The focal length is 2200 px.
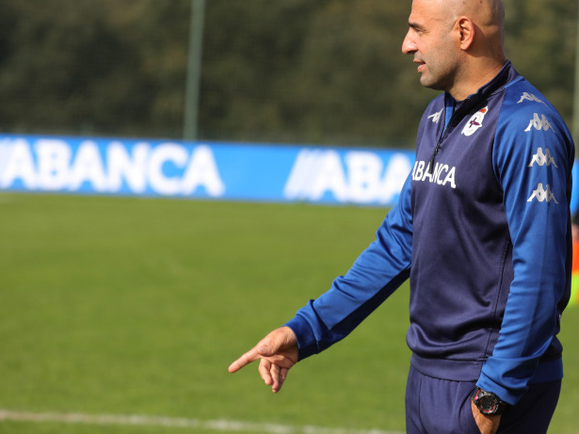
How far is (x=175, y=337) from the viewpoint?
17893mm

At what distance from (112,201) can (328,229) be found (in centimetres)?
832

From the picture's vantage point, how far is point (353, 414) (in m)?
13.2

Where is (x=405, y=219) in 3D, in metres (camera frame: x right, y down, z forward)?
(0.35, 0.01, 6.61)

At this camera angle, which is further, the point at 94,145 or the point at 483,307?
the point at 94,145

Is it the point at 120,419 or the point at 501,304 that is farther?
the point at 120,419

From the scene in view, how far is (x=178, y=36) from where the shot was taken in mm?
63480

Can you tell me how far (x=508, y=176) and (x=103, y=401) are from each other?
8146 mm

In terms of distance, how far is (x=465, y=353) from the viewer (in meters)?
5.85

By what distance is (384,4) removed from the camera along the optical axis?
67.5 meters

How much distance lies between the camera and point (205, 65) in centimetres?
5675

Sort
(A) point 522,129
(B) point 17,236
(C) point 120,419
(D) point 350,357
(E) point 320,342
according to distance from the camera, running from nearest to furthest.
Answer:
(A) point 522,129
(E) point 320,342
(C) point 120,419
(D) point 350,357
(B) point 17,236

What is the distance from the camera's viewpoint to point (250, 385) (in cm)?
1482

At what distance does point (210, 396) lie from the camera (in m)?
13.9

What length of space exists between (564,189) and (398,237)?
3.84ft

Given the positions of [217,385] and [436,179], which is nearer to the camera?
[436,179]

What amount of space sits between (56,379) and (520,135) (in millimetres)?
9285

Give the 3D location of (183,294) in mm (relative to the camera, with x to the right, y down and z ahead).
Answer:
(-1095, 794, 22647)

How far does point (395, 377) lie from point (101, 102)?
4242 cm

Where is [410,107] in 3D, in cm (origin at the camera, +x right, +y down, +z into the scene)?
(326, -293, 5892)

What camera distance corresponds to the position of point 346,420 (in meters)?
12.9

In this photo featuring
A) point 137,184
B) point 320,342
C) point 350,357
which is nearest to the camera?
point 320,342

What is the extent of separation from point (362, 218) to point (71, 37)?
2023 cm
